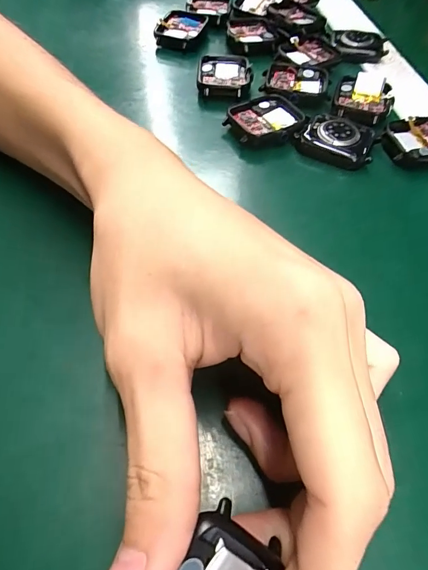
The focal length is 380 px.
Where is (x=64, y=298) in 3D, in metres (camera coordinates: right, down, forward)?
(-0.067, 0.006, 0.171)

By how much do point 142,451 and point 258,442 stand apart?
0.043 m

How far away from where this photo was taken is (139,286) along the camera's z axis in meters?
0.111

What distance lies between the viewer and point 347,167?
229 mm

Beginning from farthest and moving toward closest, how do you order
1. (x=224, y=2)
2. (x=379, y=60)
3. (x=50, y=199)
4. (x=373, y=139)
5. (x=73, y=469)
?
(x=224, y=2)
(x=379, y=60)
(x=373, y=139)
(x=50, y=199)
(x=73, y=469)

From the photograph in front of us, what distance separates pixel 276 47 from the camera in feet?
0.957

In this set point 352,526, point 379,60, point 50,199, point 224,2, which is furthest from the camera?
point 224,2

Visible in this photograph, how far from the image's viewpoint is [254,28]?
0.311 meters

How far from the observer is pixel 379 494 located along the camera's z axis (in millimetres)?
87

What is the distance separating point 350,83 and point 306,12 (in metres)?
0.100

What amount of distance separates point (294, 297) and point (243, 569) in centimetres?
7.5

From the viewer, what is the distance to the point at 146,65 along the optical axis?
324mm

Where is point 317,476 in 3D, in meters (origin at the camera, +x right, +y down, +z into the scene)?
(0.024, 0.045, 0.089)

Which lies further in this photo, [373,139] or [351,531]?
[373,139]

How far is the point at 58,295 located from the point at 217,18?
0.278m

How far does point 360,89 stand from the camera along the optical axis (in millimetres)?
262

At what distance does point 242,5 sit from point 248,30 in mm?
49

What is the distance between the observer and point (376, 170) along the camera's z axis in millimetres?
230

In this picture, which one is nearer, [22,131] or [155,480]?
[155,480]

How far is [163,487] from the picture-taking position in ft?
0.307

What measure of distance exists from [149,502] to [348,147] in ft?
0.693

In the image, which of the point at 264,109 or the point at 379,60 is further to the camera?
the point at 379,60

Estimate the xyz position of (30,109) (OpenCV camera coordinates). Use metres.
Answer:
(-0.078, -0.075, 0.162)
